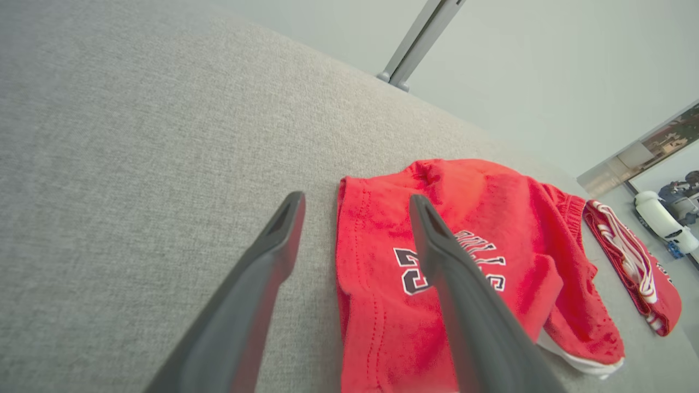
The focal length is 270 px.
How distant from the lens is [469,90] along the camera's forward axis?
32.36 inches

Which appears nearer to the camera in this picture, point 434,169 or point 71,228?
point 71,228

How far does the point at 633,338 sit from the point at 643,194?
340.8 centimetres

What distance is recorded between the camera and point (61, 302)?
0.318 ft

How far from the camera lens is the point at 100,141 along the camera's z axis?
13.7 centimetres

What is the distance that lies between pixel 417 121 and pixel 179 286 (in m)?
0.300

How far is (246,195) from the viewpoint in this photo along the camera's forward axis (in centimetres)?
15.9

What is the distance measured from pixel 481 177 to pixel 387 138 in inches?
3.73

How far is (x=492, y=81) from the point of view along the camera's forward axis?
0.802 m

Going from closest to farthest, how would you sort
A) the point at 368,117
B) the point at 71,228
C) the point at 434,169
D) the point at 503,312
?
the point at 503,312 → the point at 71,228 → the point at 434,169 → the point at 368,117

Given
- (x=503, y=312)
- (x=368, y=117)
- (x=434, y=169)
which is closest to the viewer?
(x=503, y=312)

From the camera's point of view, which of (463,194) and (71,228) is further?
(463,194)

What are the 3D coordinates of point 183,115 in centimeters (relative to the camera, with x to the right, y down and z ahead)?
(-10.9, -4.7, 17.1)

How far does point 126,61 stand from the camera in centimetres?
17.5

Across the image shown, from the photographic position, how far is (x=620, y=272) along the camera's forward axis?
37.4 cm

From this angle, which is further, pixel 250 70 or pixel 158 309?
pixel 250 70

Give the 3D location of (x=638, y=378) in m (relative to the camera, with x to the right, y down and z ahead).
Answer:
(0.315, 0.210, 0.266)

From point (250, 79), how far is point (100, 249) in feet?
0.544

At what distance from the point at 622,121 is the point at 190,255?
1.418 metres

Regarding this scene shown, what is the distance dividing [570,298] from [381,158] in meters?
0.192

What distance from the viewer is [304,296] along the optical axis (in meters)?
0.143

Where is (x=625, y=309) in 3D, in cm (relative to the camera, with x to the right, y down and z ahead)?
(35.6, 15.8, 32.7)

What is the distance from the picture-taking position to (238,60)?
0.234 metres
